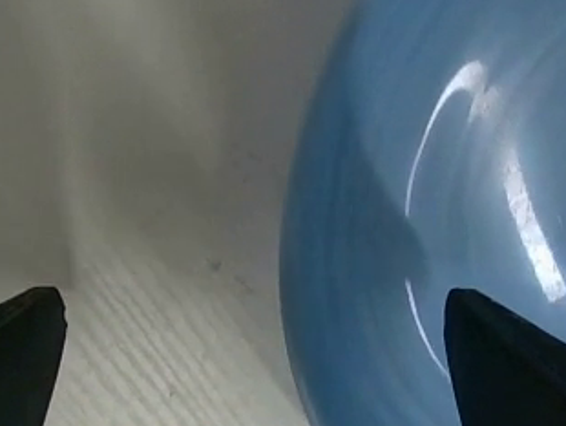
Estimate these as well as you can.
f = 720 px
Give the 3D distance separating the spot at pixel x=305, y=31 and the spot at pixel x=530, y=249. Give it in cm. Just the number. 7.3
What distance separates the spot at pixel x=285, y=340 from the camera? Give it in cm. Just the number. 16.4
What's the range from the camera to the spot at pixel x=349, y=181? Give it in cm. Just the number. 15.3
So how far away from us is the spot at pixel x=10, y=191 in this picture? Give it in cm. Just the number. 15.0
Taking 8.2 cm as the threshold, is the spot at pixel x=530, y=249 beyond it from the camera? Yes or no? Yes
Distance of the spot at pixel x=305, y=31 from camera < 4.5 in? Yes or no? No
